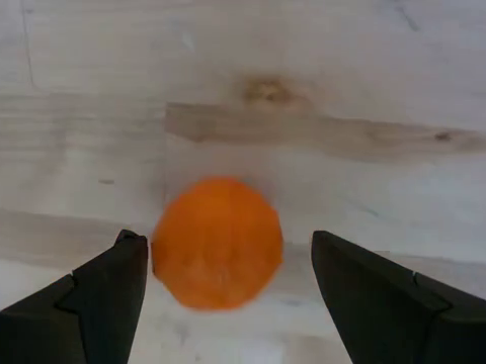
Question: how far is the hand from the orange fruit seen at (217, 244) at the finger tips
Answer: The fingertips are 12 millimeters from the orange fruit seen at (217, 244).

